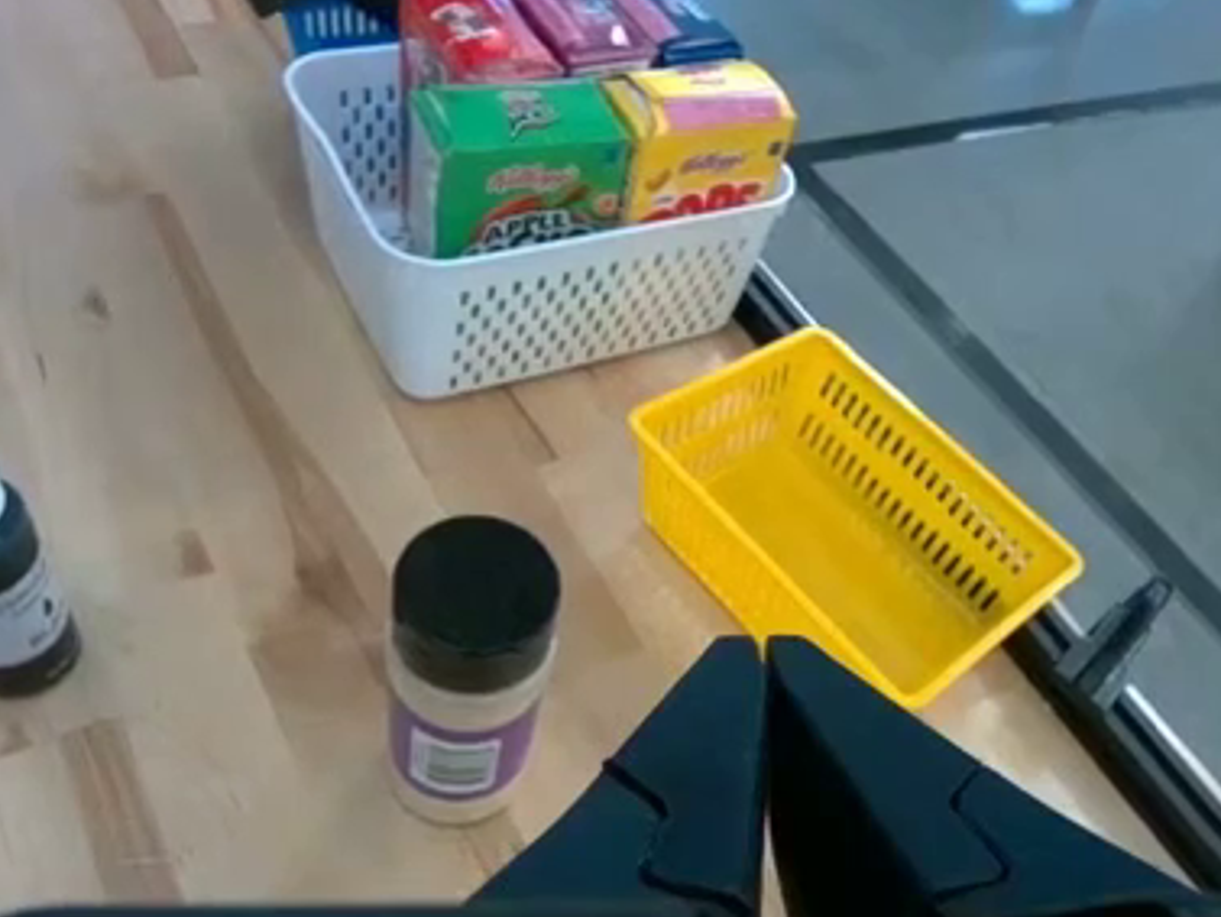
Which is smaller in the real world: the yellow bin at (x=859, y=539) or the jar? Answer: jar
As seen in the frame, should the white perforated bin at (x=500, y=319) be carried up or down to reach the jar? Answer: down
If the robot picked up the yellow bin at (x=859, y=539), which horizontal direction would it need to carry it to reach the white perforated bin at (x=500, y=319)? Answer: left
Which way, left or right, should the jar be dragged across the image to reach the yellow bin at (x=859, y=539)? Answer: right
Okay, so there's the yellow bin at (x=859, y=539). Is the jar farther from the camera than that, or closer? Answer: closer
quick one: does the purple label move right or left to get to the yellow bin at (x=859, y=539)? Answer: right
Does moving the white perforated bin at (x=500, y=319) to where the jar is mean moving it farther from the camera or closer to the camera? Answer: closer
